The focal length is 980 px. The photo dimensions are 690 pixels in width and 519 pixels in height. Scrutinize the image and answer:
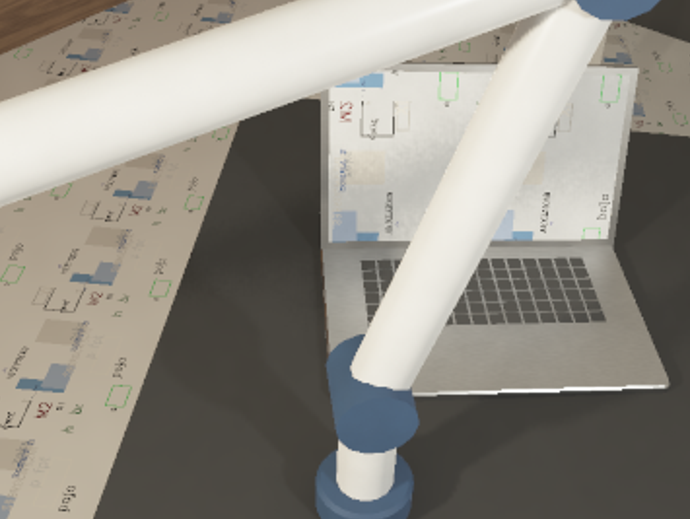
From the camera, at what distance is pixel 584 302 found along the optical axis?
1.085 meters

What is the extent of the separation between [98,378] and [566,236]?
1380 millimetres

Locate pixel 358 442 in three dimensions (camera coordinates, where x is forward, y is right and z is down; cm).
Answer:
(77.1, 1.1, 14.4)

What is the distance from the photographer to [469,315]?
106.1 cm

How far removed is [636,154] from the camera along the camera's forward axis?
135.2cm

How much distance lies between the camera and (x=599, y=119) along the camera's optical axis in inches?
43.40

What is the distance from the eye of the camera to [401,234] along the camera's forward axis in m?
1.142

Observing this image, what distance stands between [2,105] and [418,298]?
30.9 centimetres

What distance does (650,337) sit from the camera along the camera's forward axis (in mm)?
1044

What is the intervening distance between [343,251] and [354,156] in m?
0.114

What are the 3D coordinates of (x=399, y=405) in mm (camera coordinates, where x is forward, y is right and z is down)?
(750, 42, 112)

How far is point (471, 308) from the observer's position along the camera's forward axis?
3.510 ft

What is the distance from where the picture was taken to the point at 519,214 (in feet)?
3.749

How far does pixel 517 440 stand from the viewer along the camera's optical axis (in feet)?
3.086

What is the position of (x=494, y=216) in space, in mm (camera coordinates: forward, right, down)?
(660, 101, -29)
